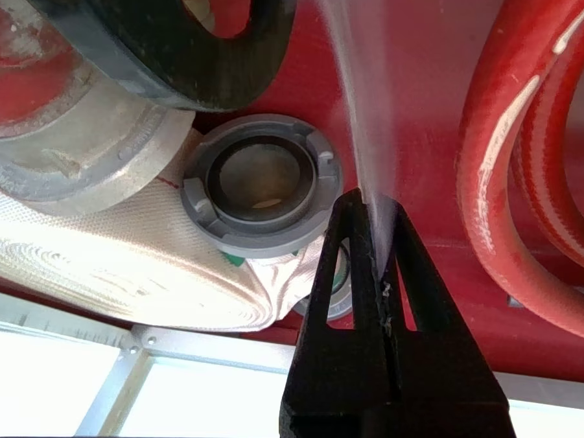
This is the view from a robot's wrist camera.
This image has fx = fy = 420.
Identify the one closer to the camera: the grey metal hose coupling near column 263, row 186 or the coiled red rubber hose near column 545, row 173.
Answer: the coiled red rubber hose
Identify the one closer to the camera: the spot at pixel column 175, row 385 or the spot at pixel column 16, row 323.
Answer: the spot at pixel column 16, row 323
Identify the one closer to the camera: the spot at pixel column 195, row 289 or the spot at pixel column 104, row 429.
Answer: the spot at pixel column 195, row 289
